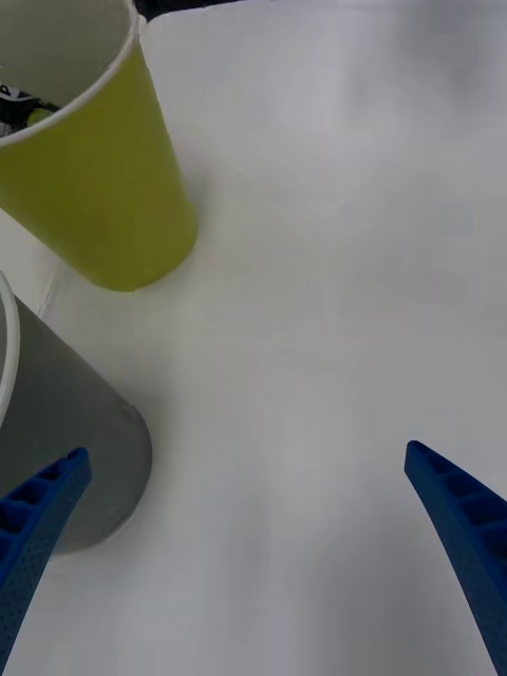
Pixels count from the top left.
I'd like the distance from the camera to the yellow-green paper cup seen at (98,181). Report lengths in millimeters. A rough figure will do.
339
